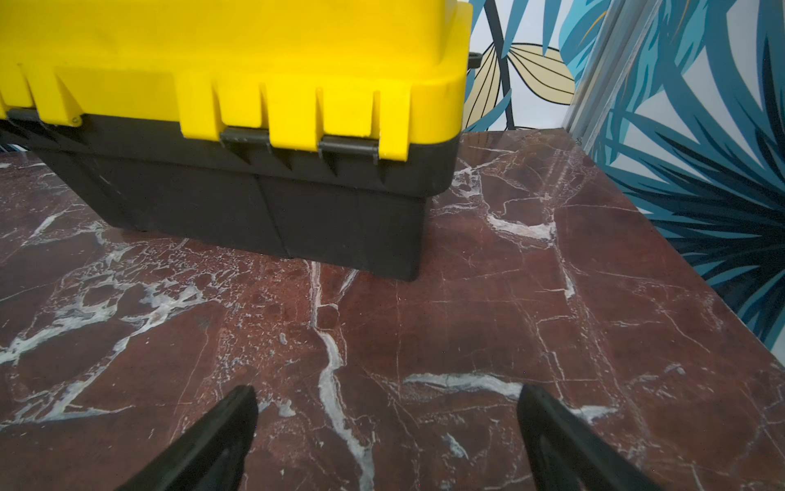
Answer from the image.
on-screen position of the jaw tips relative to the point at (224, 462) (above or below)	above
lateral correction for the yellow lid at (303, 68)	left
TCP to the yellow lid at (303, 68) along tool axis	3 in
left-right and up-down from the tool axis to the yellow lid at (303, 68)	left: 1 in and up: 4 in
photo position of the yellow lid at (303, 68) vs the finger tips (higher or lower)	higher
